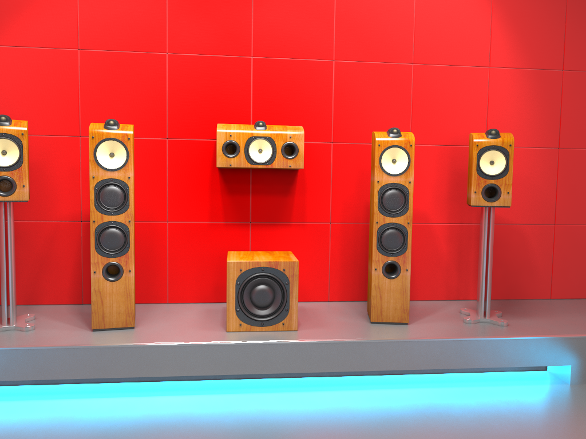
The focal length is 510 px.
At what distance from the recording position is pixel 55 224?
2992mm

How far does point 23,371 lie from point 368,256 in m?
1.98

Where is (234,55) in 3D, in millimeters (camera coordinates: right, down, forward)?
(-351, -981, 3035)

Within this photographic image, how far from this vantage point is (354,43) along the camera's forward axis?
10.2 feet

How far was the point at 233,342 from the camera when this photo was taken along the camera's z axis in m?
2.37

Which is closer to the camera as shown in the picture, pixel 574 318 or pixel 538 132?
pixel 574 318

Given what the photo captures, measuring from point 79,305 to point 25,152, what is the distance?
3.31 ft

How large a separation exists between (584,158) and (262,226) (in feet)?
7.09

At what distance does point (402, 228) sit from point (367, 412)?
3.11 ft

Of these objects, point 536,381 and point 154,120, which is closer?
point 536,381

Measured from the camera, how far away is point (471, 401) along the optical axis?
2356mm

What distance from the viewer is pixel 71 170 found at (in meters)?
2.98

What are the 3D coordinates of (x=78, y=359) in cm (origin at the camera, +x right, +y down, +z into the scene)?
(-97, 63, 229)

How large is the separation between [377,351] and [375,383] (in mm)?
212

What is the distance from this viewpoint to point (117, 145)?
2480 millimetres

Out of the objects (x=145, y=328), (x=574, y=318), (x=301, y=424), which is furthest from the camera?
(x=574, y=318)

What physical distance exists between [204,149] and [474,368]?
77.5 inches

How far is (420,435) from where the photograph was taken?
2.03 meters

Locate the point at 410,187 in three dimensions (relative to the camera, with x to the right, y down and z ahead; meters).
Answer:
(0.61, -0.17, 2.66)

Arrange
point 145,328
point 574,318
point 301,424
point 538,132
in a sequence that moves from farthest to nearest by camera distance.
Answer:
point 538,132 → point 574,318 → point 145,328 → point 301,424

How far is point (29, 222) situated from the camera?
2.97 metres

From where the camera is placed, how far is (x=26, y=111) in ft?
9.60

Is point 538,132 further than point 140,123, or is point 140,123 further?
point 538,132
